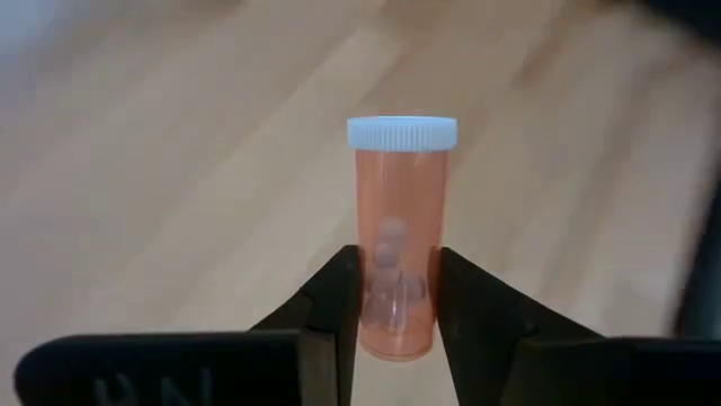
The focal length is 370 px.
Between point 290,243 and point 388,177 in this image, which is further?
point 290,243

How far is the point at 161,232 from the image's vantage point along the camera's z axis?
25.6 cm

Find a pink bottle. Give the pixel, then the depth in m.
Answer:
(399, 236), 0.092 m

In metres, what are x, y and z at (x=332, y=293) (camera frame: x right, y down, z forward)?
(-0.006, 0.018, 0.076)

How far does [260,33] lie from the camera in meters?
0.308

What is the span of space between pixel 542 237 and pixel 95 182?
335 millimetres

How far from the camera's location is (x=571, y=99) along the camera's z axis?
0.338 metres

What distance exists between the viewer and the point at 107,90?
0.942ft

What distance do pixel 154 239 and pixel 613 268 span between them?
0.347 meters

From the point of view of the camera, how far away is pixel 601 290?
0.913 ft

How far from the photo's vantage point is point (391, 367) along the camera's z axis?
0.861 feet

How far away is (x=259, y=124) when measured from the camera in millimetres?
296

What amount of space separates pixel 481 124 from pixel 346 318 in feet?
0.892

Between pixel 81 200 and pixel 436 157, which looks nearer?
pixel 436 157

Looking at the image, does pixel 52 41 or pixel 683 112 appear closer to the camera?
pixel 52 41

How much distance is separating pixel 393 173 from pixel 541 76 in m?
0.320

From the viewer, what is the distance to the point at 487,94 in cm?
32.0

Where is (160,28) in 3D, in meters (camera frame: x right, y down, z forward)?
(-0.176, -0.154, 0.312)
